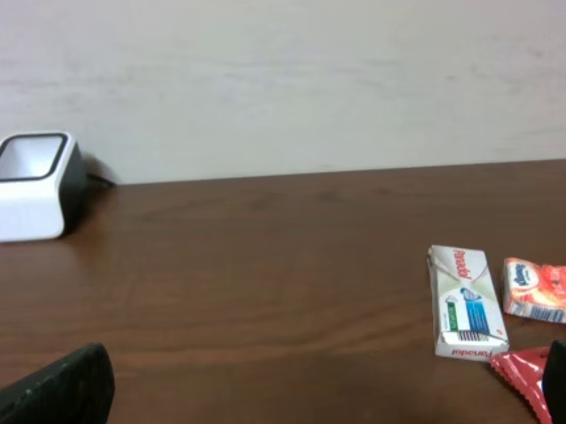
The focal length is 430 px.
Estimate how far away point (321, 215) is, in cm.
51.6
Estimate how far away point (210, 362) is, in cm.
31.9
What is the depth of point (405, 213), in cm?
51.9
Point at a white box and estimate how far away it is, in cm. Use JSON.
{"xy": [472, 335], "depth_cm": 31.3}
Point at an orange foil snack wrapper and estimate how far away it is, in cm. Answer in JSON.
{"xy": [553, 294], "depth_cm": 34.8}
